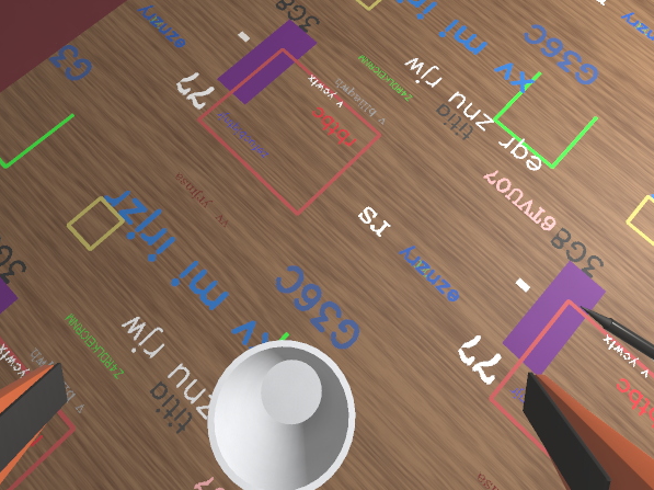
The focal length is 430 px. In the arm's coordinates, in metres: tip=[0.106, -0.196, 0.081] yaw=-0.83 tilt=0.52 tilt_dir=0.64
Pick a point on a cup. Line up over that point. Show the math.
Cup: at (280, 418)
Where the gripper would land: (303, 357)
Offset right in the picture ≈ -0.015 m
Offset up in the picture ≈ -0.040 m
Picture right, in the arm's axes = (cos(yaw), sin(yaw)) = (cos(-0.83), sin(-0.83)) = (0.675, -0.738)
Picture up, in the arm's axes = (-sin(yaw), cos(yaw)) = (0.738, 0.675)
Move = offset right · picture right + offset up · picture up = -0.015 · (0.675, -0.738) + (-0.040) · (0.738, 0.675) = (-0.040, -0.016) m
Goal = tip + move = (0.106, -0.196) + (-0.040, -0.016) = (0.066, -0.212) m
Distance to move = √((-0.040)² + (-0.016)²) = 0.043 m
Already lined up (within 0.02 m)? 0.043 ≥ 0.02, so no
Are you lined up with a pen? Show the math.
Pen: at (635, 341)
Where the gripper would land: (303, 357)
Offset right in the picture ≈ 0.231 m
Offset up in the picture ≈ 0.012 m
Picture right, in the arm's axes = (cos(yaw), sin(yaw)) = (cos(-0.83), sin(-0.83)) = (0.675, -0.738)
Picture up, in the arm's axes = (-sin(yaw), cos(yaw)) = (0.738, 0.675)
Move = offset right · picture right + offset up · picture up = 0.231 · (0.675, -0.738) + 0.012 · (0.738, 0.675) = (0.165, -0.162) m
Goal = tip + move = (0.106, -0.196) + (0.165, -0.162) = (0.271, -0.358) m
Distance to move = √(0.165² + (-0.162)²) = 0.231 m
Lined up (within 0.02 m)? 0.231 ≥ 0.02, so no
